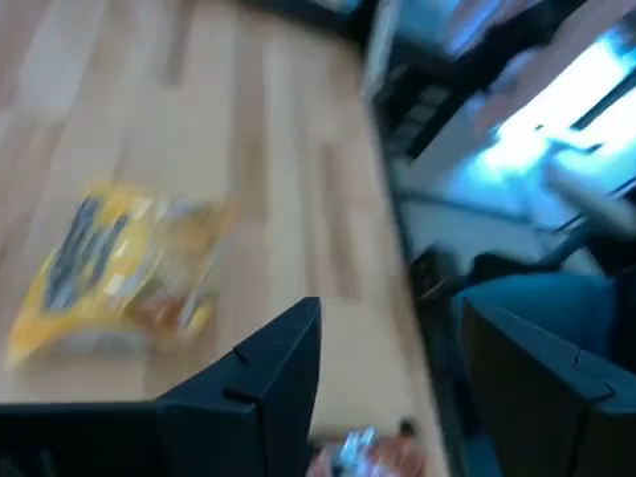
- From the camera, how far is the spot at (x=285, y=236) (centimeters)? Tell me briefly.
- 40.6 cm or so.
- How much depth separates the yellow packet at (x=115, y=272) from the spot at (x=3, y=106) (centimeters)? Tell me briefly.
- About 8.0 cm.
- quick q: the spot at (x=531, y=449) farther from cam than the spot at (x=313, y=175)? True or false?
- false
